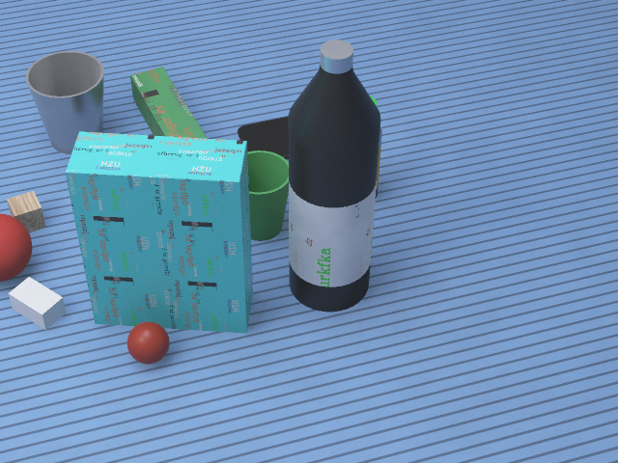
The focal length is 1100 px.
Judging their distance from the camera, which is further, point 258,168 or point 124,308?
point 258,168

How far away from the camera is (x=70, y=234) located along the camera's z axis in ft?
4.137

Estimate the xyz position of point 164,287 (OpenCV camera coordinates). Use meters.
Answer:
(-0.146, 0.057, 1.118)

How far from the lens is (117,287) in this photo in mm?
1124

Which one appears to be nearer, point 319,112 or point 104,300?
point 319,112

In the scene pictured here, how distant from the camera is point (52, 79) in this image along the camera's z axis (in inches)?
53.30

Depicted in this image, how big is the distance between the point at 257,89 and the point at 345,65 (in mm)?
477

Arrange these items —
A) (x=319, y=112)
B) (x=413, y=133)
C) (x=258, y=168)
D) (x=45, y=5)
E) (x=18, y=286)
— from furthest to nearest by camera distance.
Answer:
1. (x=45, y=5)
2. (x=413, y=133)
3. (x=258, y=168)
4. (x=18, y=286)
5. (x=319, y=112)

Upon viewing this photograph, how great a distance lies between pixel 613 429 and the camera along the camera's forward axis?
1080 mm

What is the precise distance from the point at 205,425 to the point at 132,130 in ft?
1.516

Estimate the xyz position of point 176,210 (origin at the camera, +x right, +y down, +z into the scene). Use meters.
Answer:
(-0.125, -0.020, 1.039)

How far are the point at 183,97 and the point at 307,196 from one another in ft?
1.393

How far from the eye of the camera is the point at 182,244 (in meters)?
1.071

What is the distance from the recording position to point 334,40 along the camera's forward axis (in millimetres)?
1003

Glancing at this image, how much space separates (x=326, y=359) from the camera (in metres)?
1.138

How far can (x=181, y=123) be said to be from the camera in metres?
1.339

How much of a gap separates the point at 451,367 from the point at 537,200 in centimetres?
28.1
